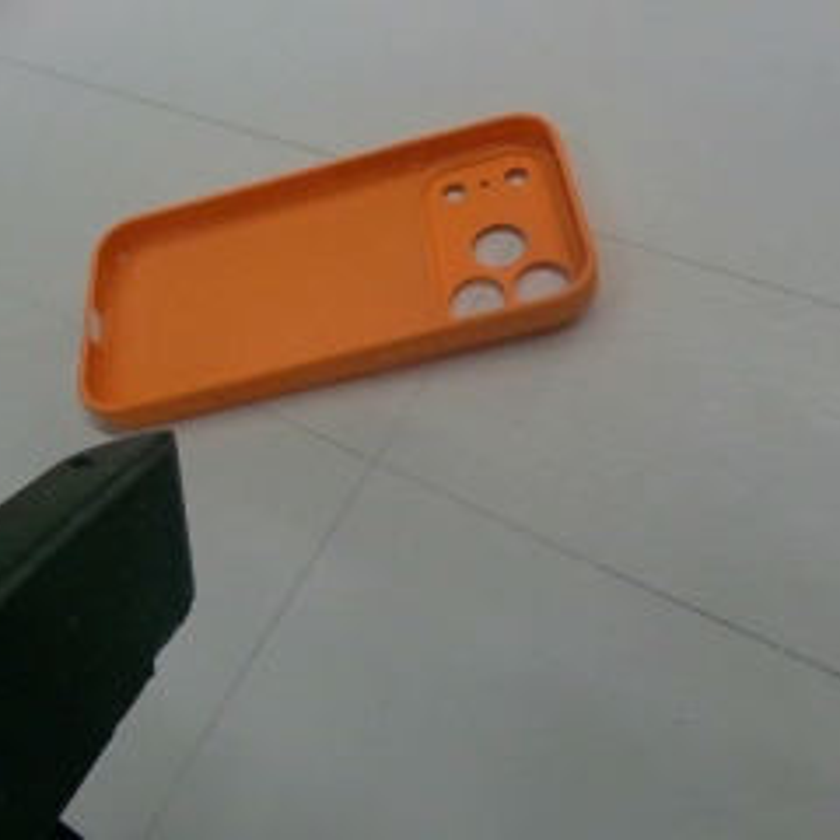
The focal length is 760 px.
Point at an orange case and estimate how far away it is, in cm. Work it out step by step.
Position in the image: (302, 281)
Edges: (84, 333), (580, 209)
Apparent span = sqrt((580 - 84)**2 + (333 - 209)**2) = 511 px
Physical span ~ 15.7 cm
Depth = focal length * physical span / apparent span = 760 * 15.7 / 511 = 23.4 cm
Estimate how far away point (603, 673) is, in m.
0.172
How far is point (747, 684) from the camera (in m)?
0.166
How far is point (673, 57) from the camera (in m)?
0.259
